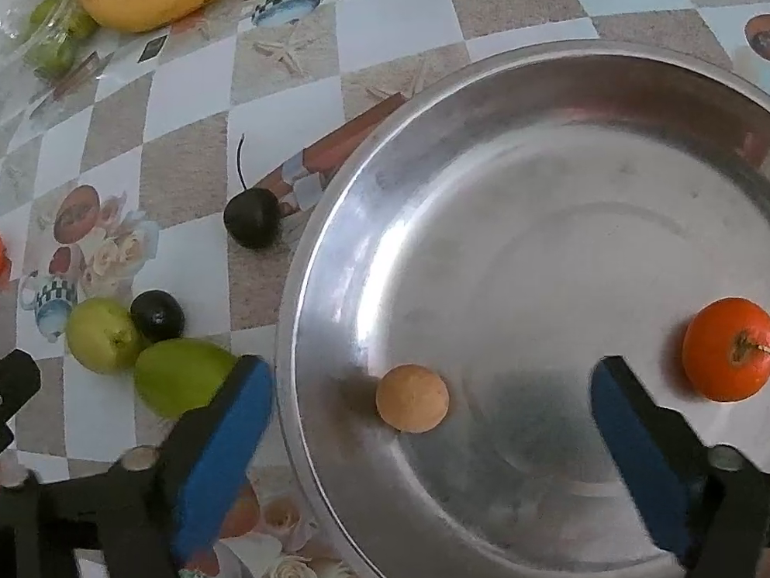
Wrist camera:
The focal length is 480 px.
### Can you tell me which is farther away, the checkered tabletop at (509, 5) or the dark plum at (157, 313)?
checkered tabletop

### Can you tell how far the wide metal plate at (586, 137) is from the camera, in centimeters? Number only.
19

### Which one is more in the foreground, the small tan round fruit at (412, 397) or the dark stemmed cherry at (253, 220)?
small tan round fruit

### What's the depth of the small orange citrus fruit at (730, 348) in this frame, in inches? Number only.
5

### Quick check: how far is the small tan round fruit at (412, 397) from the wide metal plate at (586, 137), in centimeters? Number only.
13

